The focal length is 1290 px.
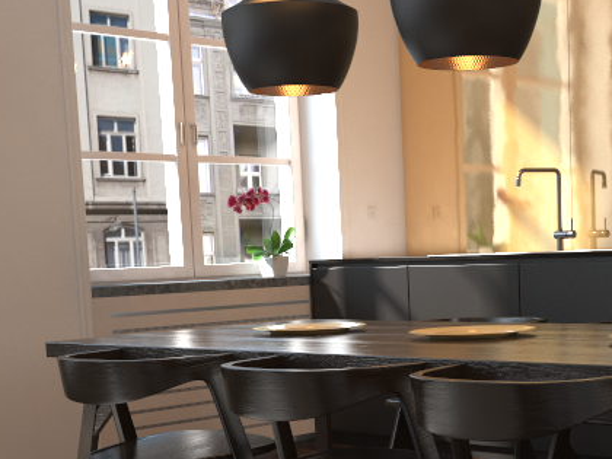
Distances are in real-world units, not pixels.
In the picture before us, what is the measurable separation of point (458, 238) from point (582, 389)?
412 centimetres

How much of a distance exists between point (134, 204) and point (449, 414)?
169ft

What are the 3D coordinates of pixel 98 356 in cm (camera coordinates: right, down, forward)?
(-58, 36, 369)

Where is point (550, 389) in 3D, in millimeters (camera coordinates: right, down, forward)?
(450, 292, 2343)

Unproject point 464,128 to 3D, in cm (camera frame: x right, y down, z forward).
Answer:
(78, -49, 642)

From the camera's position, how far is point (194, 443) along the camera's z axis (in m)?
3.62

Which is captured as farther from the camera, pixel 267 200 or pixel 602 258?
pixel 267 200

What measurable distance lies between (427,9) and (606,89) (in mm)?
2616

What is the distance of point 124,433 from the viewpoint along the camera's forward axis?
3.75 meters

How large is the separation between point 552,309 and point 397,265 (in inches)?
35.7

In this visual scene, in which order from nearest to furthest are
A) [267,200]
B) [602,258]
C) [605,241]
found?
[602,258] < [605,241] < [267,200]

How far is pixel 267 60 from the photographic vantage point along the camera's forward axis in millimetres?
3901

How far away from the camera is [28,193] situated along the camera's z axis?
17.3 feet

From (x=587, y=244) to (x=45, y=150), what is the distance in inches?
94.2

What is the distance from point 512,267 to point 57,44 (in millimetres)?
2017

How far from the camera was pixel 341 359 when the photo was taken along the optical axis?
10.2 ft

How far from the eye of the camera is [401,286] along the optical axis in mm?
5788

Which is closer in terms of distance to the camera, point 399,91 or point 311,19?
point 311,19

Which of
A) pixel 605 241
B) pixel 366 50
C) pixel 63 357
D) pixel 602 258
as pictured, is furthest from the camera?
pixel 366 50

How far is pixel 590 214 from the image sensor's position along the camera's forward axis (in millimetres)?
5866

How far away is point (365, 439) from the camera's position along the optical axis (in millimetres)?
6031

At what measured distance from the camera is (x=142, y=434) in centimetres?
556

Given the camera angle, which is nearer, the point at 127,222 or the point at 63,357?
the point at 63,357
